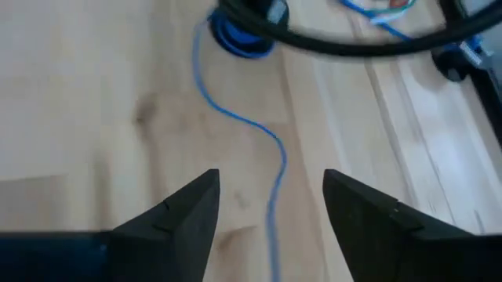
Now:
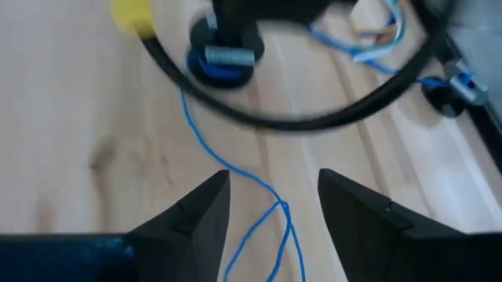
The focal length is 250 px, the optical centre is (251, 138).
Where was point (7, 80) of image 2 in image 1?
[42, 34]
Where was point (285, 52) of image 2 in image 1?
[307, 12]
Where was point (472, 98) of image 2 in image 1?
[478, 61]
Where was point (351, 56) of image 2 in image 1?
[368, 18]
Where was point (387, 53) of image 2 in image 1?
[400, 15]
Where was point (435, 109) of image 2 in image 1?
[442, 74]
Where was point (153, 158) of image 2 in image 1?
[192, 115]
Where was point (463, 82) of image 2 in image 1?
[471, 47]
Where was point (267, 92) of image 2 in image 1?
[291, 53]
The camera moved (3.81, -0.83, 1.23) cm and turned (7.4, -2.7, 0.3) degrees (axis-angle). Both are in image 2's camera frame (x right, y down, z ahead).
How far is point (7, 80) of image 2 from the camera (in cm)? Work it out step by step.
Match in image 1: (42, 34)
Lens distortion: small
With the camera's turn undone = (42, 34) rotated by (-7.4, 2.7, -0.3) degrees = (69, 74)
Shift in x = 69 - 7 = 62 px
Pixels from centre = 69 - 251 = -182 px
Depth = (focal length * move right - pixels from centre * move ahead) / shift = (250 * 3.81 - (-182) * 1.23) / 62 = (952.5 - (-223.86)) / 62 = 1176.36 / 62 = 19.0 cm
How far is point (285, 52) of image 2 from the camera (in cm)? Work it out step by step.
Match in image 1: (307, 12)
Lens distortion: small
With the camera's turn undone = (307, 12) rotated by (-7.4, 2.7, -0.3) degrees = (316, 49)
Shift in x = 316 - 285 = 31 px
Pixels from centre = 316 - 251 = 65 px
Depth = (focal length * move right - pixels from centre * move ahead) / shift = (250 * 3.81 - 65 * 1.23) / 31 = (952.5 - 79.95) / 31 = 872.55 / 31 = 28.1 cm
